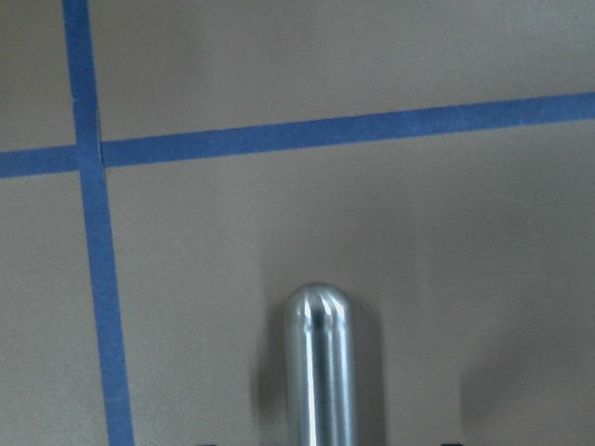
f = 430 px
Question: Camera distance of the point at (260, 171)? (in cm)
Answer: around 16.1 centimeters

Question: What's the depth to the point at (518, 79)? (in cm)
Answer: around 15.6 centimeters

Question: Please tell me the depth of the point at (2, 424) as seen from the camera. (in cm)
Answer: around 16.8 centimeters

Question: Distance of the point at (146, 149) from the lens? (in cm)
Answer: around 16.2 centimeters

